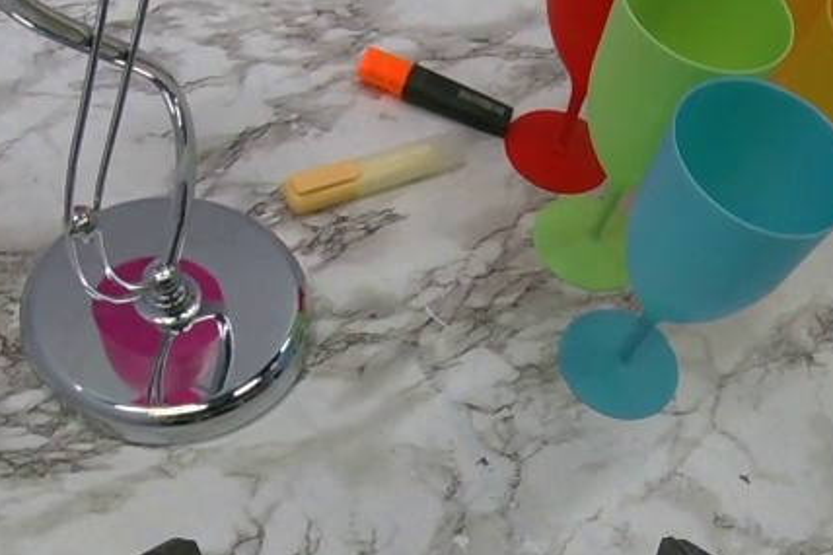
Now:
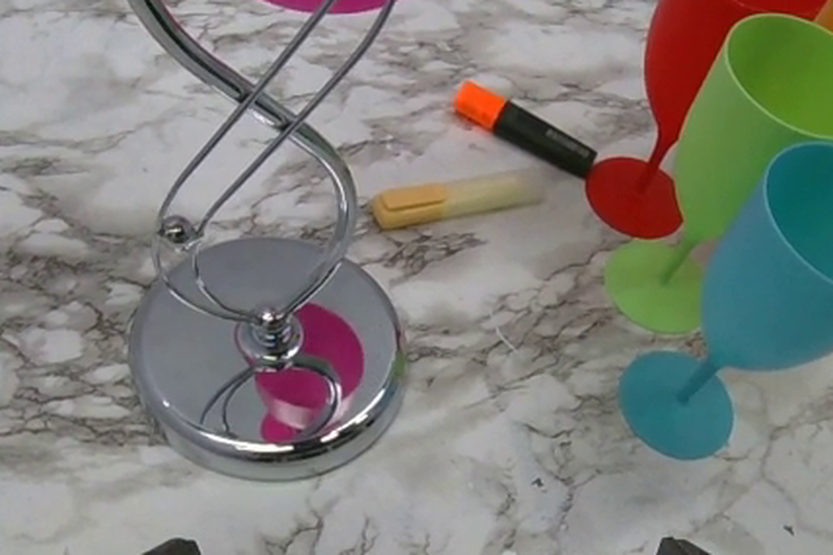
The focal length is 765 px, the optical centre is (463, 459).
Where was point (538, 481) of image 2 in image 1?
[483, 460]
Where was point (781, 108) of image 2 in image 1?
[690, 44]
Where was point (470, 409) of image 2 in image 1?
[405, 394]
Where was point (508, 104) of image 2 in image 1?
[416, 67]
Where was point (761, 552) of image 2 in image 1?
[718, 505]
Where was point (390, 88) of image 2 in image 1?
[290, 63]
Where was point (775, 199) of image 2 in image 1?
[689, 143]
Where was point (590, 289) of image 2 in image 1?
[520, 253]
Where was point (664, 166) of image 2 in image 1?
[583, 115]
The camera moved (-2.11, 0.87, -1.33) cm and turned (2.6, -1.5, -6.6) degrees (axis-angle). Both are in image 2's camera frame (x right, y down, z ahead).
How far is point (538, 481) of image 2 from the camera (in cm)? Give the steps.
Match in image 1: (483, 460)
Lens distortion: small
With the camera's turn undone = (483, 460) rotated by (-2.6, 1.5, 6.6) degrees = (501, 498)
Parallax in x = 501 − 538 = -37 px
Pixels from centre = 501 − 463 = 38 px
Depth = (focal length × move right − pixels from centre × move ahead) ÷ parallax = (765 × (-2.11) − 38 × (-1.33)) ÷ (-37) = (-1614.15 − (-50.54)) ÷ (-37) = -1563.61 ÷ (-37) = 42.3 cm
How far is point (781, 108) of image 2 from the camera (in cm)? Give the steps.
Match in image 1: (690, 44)
Lens distortion: small
With the camera's turn undone = (690, 44) rotated by (-2.6, 1.5, 6.6) degrees = (750, 114)
Parallax in x = 750 − 781 = -31 px
Pixels from centre = 750 − 463 = 287 px
Depth = (focal length × move right − pixels from centre × move ahead) ÷ parallax = (765 × (-2.11) − 287 × (-1.33)) ÷ (-31) = (-1614.15 − (-381.71)) ÷ (-31) = -1232.44 ÷ (-31) = 39.8 cm
